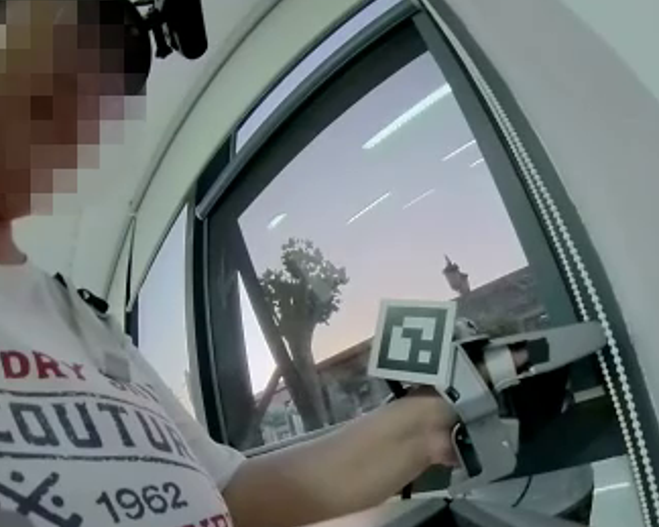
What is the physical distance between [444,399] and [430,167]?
0.38 meters

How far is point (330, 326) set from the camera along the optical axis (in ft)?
1.86

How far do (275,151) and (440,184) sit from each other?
49.9cm

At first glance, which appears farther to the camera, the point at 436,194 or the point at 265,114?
the point at 265,114

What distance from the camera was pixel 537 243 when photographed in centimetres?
30.2

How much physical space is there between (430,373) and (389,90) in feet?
1.90

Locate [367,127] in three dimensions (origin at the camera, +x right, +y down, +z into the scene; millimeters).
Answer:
(60, -266, 615)

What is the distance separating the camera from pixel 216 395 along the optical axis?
2.630 feet

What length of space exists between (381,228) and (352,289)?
0.11 meters

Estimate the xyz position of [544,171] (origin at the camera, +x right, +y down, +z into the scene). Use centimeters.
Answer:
(22.7, -11.9, 29.6)

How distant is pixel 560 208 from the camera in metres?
0.27

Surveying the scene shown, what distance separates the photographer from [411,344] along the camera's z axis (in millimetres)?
217

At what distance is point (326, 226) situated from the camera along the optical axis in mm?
630

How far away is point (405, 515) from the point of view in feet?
0.23

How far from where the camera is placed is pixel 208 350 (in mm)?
860

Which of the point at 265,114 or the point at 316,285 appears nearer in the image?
the point at 316,285

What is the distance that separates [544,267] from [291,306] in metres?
0.49

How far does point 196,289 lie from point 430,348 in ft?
2.83

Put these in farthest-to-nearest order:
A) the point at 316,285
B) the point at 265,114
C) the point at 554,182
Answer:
1. the point at 265,114
2. the point at 316,285
3. the point at 554,182

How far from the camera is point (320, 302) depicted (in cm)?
60.2

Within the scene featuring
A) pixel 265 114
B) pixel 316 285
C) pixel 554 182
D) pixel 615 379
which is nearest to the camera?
pixel 615 379

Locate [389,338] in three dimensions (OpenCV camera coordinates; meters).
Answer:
(0.044, 0.057, 0.231)

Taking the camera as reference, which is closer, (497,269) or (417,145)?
(497,269)
